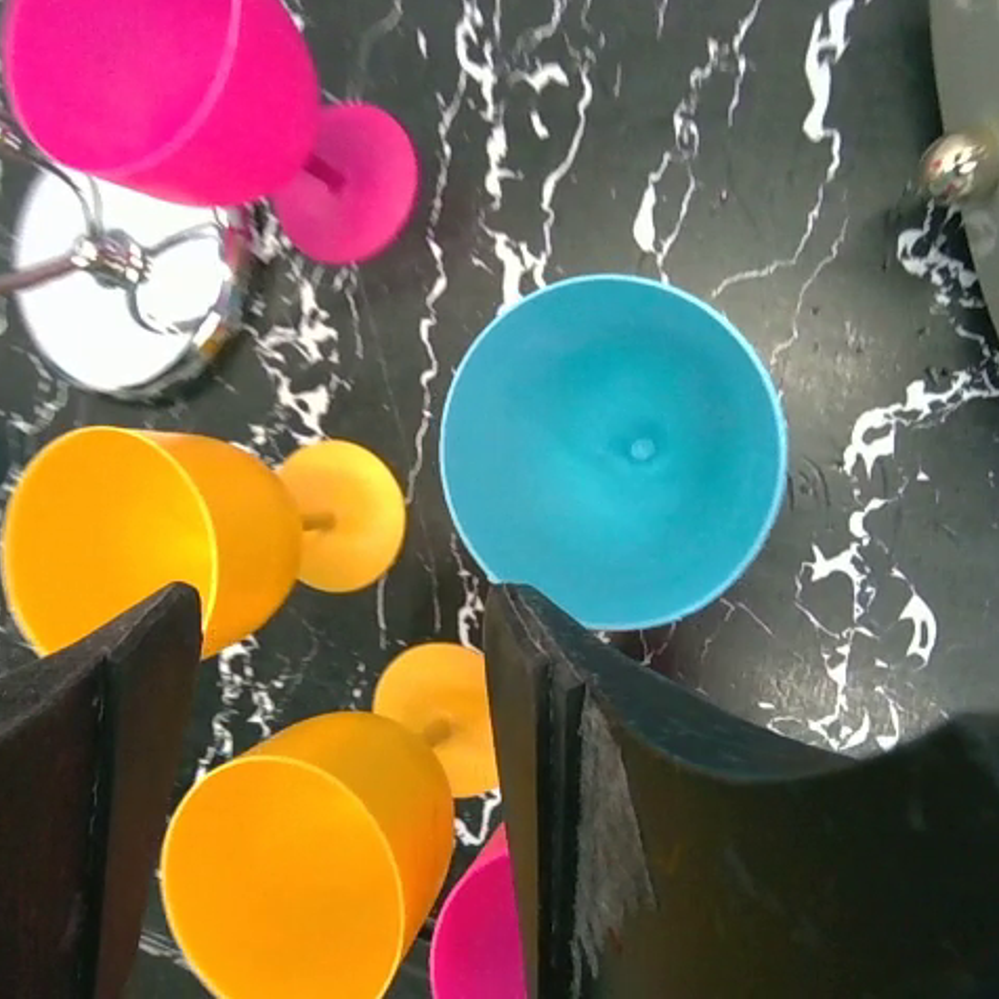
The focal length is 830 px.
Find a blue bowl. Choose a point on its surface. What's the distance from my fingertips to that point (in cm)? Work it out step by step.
Where the fingertips would meet: pixel (340, 596), depth: about 14.9 cm
Blue bowl: pixel (615, 422), depth: about 28.6 cm
Ahead = object depth - fingertip depth = 28.6 - 14.9 = 13.7 cm
Right of the fingertips: about 8.8 cm
Down from the fingertips: about -4.5 cm
Distance = sqrt(ahead^2 + right^2 + down^2) = sqrt(13.7^2 + 8.8^2 + (-4.5)^2) = 16.9 cm
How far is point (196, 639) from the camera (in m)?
0.146
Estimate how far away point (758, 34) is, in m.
0.322
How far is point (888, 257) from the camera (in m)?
0.311
